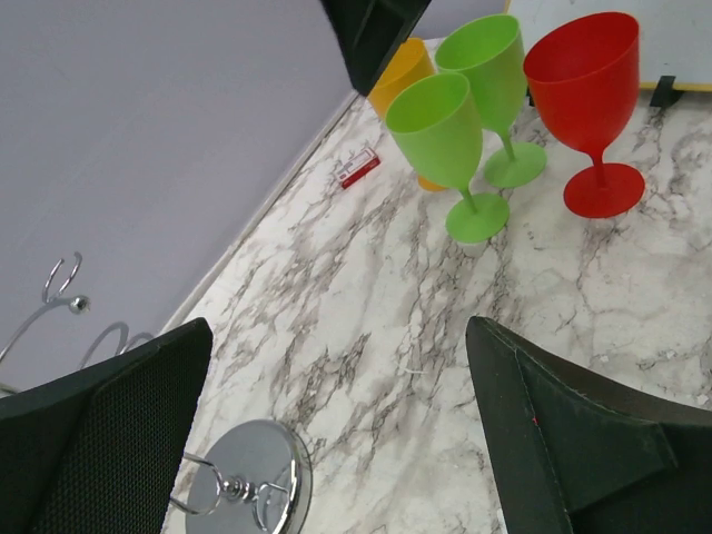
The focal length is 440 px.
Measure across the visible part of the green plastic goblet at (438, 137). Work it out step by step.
Real span ≈ 18.0 cm
Edge pixels: (420, 81), (471, 241)
Apparent span = √((471 - 420)² + (241 - 81)²) = 168 px
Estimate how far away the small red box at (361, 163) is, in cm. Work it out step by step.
Real span ≈ 6.8 cm
Edge pixels: (339, 180), (375, 153)
Apparent span = √((375 - 339)² + (180 - 153)²) = 45 px
Depth = focal length · real span / apparent span = 440 · 6.8 / 45 = 66.5 cm
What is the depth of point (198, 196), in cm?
69.2
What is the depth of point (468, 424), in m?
0.38
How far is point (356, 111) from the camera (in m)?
0.79
